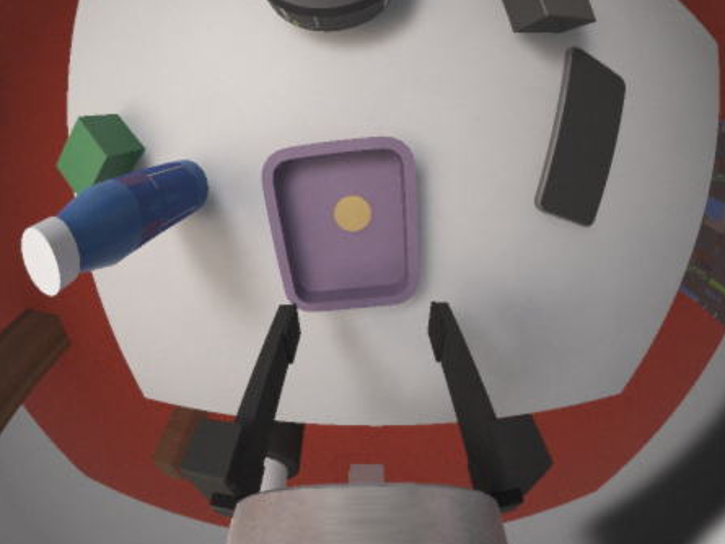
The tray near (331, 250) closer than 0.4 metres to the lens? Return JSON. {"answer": true}
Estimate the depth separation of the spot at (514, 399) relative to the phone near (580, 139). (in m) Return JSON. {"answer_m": 0.133}
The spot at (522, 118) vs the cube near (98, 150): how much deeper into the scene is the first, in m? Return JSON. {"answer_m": 0.044}
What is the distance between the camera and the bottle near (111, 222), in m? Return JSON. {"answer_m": 0.099}
